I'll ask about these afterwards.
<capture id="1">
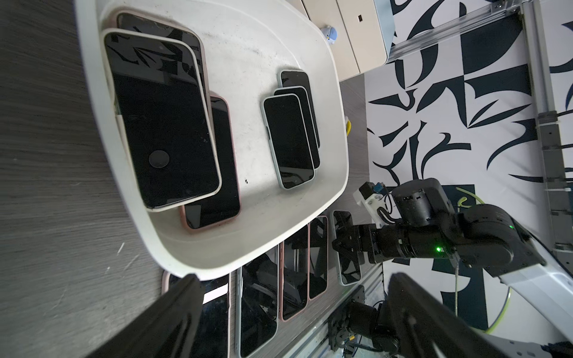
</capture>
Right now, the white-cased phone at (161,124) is 7 in from the gripper tips.
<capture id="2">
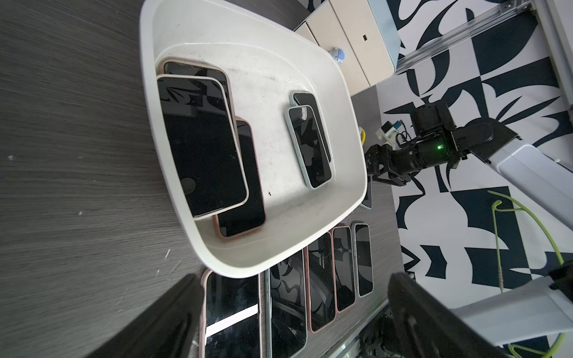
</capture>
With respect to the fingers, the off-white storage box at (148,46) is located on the left.
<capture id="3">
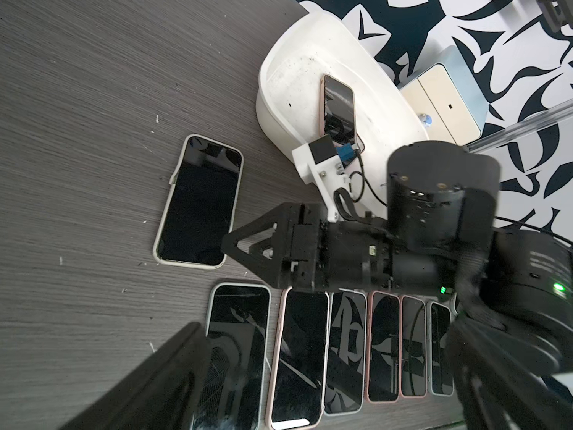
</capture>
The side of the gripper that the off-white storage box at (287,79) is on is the left.
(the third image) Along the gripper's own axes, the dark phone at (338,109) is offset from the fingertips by 1 in right, 0 in up and 17 in forward.
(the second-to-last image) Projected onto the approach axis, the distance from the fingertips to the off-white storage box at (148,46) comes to 5 in.
